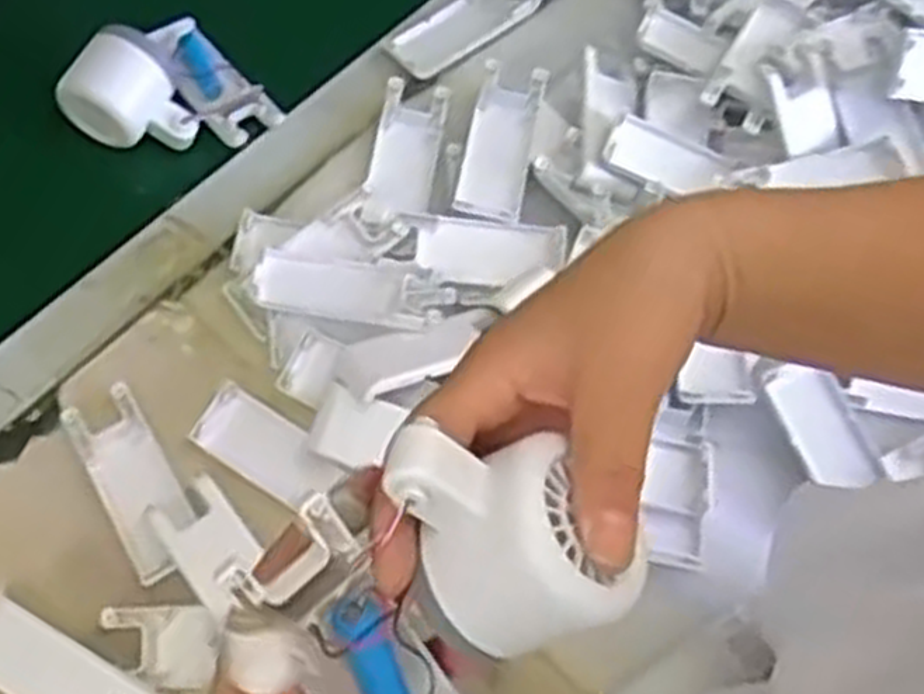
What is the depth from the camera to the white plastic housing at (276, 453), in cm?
59.9
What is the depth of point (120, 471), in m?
0.59
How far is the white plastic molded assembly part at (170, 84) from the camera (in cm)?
67.8
